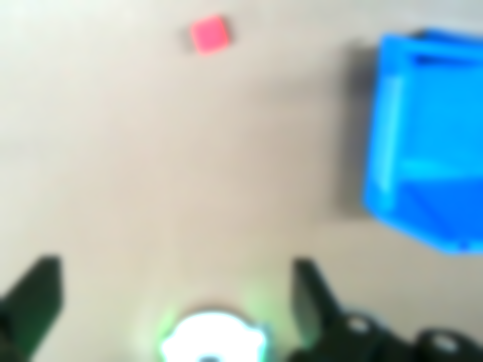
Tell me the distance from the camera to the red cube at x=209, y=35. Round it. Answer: The red cube at x=209, y=35 lies at roughly 49 cm from the camera.
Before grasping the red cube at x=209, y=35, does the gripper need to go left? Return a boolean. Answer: false
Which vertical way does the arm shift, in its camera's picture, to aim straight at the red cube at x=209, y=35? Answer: Per the wrist feed, pointing the jaws at the red cube at x=209, y=35 needs a move up.
